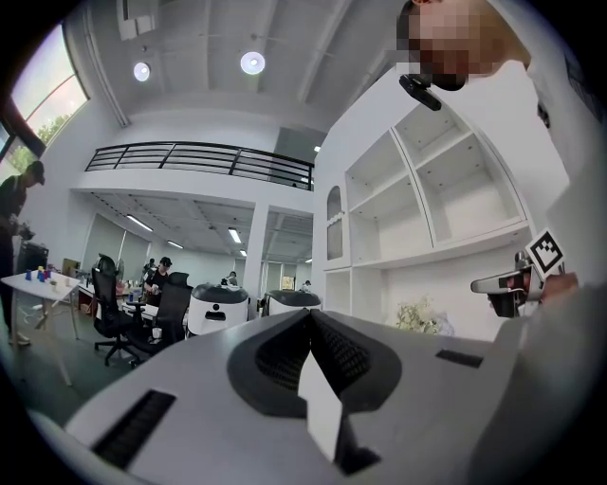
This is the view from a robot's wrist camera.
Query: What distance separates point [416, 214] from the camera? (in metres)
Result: Estimated at 0.617 metres.
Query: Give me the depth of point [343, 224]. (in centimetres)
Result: Estimated at 81.5 centimetres.
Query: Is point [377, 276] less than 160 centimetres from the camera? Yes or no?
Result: yes
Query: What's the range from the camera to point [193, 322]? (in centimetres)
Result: Estimated at 90.4 centimetres.
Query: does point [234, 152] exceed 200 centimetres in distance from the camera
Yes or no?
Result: yes
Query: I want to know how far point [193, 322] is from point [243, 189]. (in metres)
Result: About 1.906 metres.
